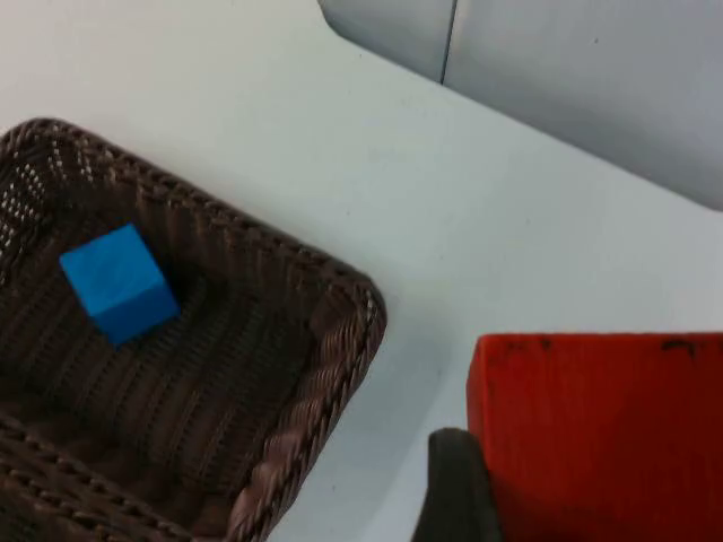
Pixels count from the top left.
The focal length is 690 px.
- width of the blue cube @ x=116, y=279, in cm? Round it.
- About 5 cm.
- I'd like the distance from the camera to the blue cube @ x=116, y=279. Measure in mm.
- About 429 mm.
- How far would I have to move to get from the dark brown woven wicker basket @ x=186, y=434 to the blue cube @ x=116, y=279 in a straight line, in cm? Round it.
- About 11 cm.
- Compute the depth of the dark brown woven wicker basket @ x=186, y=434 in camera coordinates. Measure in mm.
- About 445 mm.
